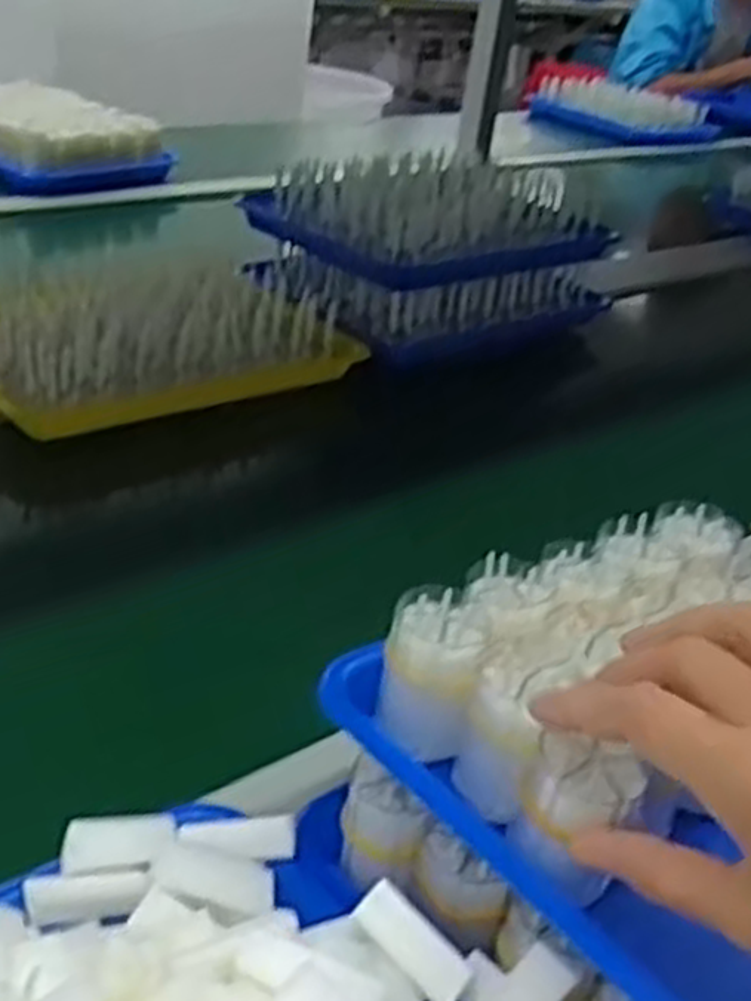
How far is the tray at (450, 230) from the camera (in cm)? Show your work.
Edge pixels: (249, 223), (584, 201)
Actual span ≈ 32.8 cm
Apparent span = √((584 - 249)² + (223 - 201)²) = 336 px
Focal length ≈ 1160 px
Depth = focal length × actual span / apparent span = 1160 × 32.8 / 336 = 113.2 cm
